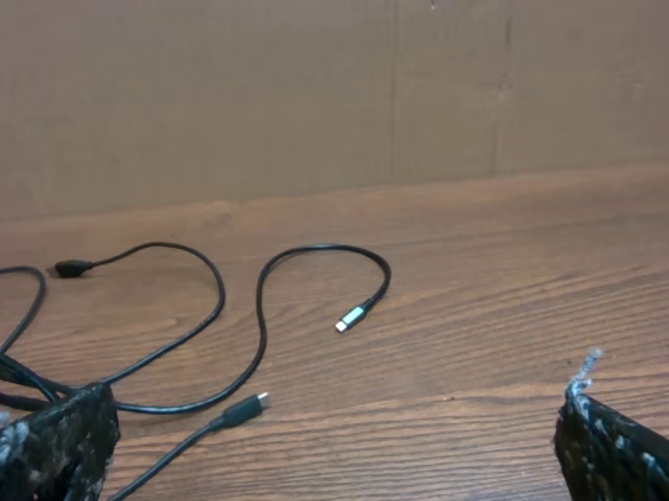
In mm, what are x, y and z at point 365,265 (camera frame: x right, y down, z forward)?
(31, 14, 449)

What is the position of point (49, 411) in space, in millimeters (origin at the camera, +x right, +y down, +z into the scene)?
(-49, 27, 77)

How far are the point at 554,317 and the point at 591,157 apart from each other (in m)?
0.39

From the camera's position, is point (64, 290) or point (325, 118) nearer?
point (64, 290)

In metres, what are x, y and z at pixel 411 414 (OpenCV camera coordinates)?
(0.050, 0.106, 0.291)

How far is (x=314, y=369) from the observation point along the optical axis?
1.087ft

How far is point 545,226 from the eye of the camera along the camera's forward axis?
49.9cm

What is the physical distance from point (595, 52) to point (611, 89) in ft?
0.20

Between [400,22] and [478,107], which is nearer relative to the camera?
[400,22]

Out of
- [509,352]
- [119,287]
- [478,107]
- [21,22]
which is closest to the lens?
[509,352]

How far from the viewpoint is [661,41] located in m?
0.58

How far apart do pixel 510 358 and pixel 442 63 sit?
389 mm

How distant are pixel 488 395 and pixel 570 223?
286 millimetres

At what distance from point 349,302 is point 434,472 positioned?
0.17 m

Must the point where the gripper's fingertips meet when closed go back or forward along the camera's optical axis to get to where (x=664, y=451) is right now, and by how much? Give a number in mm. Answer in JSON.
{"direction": "back", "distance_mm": 29}

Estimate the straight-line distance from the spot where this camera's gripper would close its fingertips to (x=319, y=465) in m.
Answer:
0.19

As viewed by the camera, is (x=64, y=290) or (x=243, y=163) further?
(x=243, y=163)

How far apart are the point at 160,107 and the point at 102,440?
52.6 cm

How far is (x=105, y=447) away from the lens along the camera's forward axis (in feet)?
0.30

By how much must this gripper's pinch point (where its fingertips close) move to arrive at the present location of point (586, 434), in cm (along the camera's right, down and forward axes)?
(4.6, 0.1, -1.2)

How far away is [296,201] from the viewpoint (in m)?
0.59

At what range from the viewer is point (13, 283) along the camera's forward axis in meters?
0.46

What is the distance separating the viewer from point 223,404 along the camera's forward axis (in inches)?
12.12

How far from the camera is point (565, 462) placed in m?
0.09

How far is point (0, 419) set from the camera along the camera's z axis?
30.5 cm

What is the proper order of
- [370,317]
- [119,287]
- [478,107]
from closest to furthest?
[370,317] < [119,287] < [478,107]

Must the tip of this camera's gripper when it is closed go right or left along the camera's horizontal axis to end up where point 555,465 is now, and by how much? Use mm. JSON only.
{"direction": "right", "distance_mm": 125}
